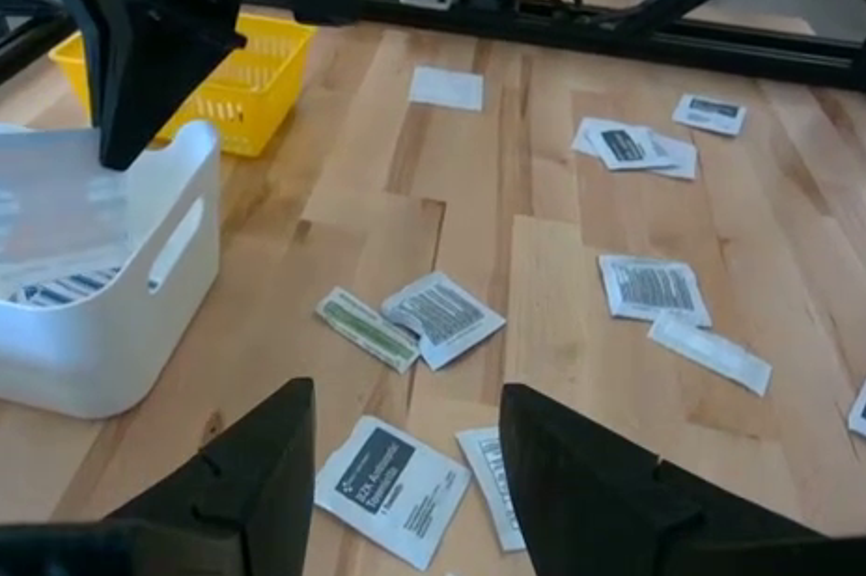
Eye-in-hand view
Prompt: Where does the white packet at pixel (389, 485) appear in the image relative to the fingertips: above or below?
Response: below

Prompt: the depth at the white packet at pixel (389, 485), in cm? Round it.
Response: 25

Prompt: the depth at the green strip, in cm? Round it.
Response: 32

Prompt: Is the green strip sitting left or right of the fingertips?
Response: left

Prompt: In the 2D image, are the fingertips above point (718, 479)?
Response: yes

